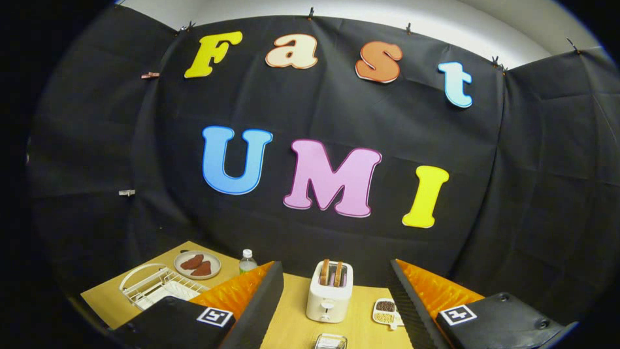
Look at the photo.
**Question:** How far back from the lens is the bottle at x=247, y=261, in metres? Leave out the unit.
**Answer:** 0.601

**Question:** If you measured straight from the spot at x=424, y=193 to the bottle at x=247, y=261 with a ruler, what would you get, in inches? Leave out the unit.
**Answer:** 28.7

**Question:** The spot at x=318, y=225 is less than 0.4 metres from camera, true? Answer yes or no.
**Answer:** no

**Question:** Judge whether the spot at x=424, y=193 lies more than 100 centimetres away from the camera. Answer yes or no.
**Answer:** no

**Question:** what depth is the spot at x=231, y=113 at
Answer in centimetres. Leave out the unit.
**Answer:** 86.0

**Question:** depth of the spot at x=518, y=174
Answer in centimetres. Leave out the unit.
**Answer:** 60.6

